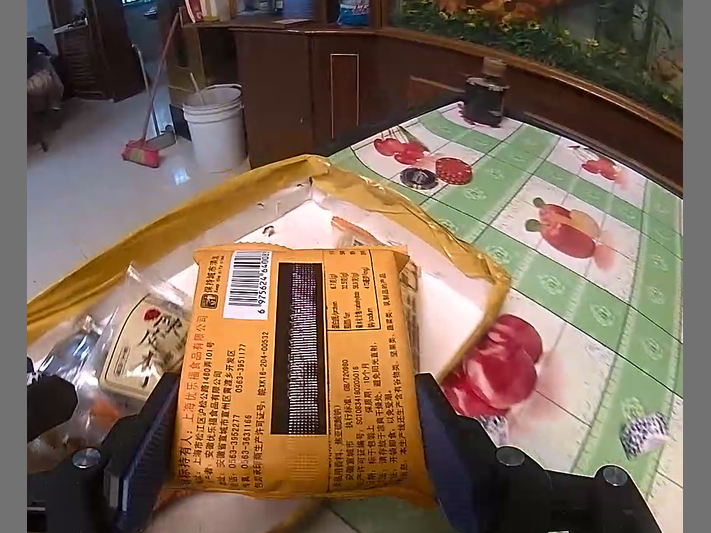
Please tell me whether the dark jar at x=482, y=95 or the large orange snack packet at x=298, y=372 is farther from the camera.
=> The dark jar
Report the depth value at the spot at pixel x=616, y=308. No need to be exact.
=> 26 centimetres
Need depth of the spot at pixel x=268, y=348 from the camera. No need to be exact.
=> 11 centimetres
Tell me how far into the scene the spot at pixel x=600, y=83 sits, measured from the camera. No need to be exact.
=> 91 centimetres
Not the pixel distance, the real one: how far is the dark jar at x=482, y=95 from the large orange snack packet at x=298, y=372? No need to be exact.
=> 49 centimetres
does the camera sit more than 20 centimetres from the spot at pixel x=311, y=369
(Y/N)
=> N
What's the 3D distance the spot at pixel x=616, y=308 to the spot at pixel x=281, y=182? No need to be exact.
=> 28 centimetres
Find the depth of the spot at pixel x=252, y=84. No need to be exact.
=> 150 centimetres
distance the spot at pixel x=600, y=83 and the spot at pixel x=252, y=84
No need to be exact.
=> 132 centimetres
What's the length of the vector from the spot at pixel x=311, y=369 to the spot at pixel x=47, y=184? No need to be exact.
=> 255 centimetres
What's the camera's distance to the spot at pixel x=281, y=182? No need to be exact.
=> 29 centimetres
